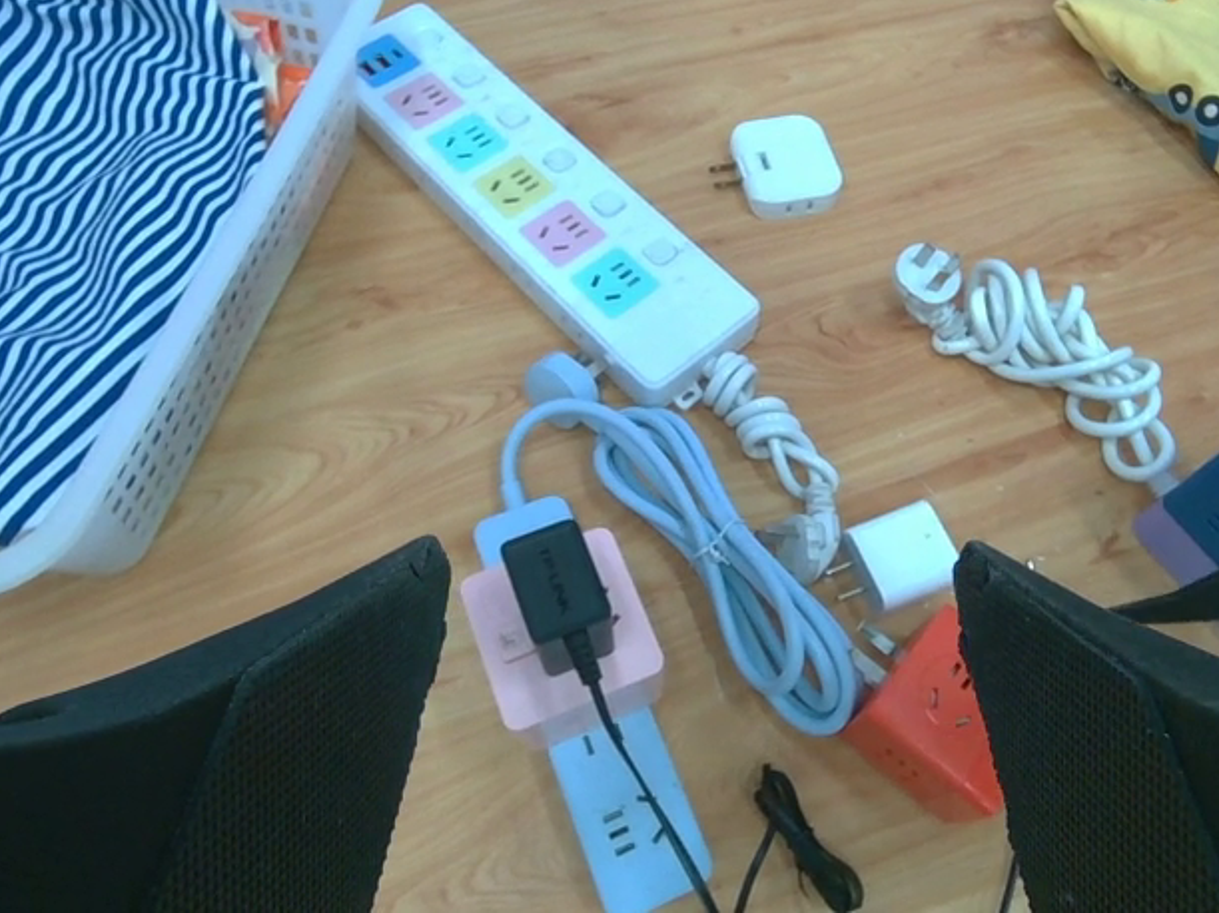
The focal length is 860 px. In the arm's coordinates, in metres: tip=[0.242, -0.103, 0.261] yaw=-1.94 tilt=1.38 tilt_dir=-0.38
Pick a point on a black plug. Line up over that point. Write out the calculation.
Black plug: at (551, 575)
Spot straight below the gripper: (671, 760)
Error right in the image ≈ -0.041 m
Error up in the image ≈ 0.036 m
Image right, in the arm's axes = (cos(yaw), sin(yaw)) = (cos(-1.94), sin(-1.94)) = (-0.361, -0.933)
Image up, in the arm's axes = (-sin(yaw), cos(yaw)) = (0.933, -0.361)
Move = error right × image right + error up × image up = -0.041 × (-0.361, -0.933) + 0.036 × (0.933, -0.361) = (0.048, 0.025) m
New position = tip + move = (0.242, -0.103) + (0.048, 0.025) = (0.290, -0.078) m
Distance to move = √(0.048² + 0.025²) = 0.054 m
Lined up to begin with (within 0.02 m)? 0.054 ≥ 0.02, so no
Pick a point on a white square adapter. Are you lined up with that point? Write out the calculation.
White square adapter: at (781, 146)
Spot straight below the gripper: (671, 760)
Error right in the image ≈ 0.053 m
Error up in the image ≈ 0.346 m
Image right, in the arm's axes = (cos(yaw), sin(yaw)) = (cos(-1.94), sin(-1.94)) = (-0.361, -0.933)
Image up, in the arm's axes = (-sin(yaw), cos(yaw)) = (0.933, -0.361)
Move = error right × image right + error up × image up = 0.053 × (-0.361, -0.933) + 0.346 × (0.933, -0.361) = (0.304, -0.174) m
New position = tip + move = (0.242, -0.103) + (0.304, -0.174) = (0.546, -0.277) m
Distance to move = √(0.304² + (-0.174)²) = 0.350 m
Lined up (within 0.02 m)? 0.350 ≥ 0.02, so no
